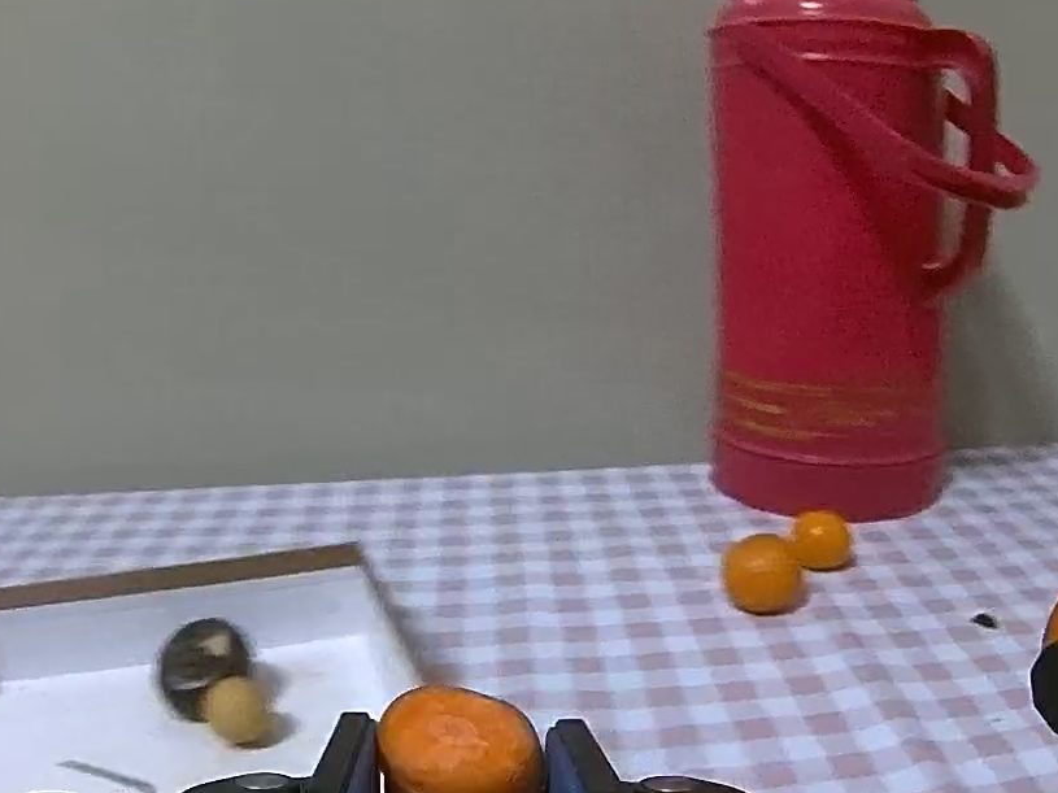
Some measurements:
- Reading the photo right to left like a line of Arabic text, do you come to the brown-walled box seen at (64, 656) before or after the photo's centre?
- After
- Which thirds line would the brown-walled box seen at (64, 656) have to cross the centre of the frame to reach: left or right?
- Right
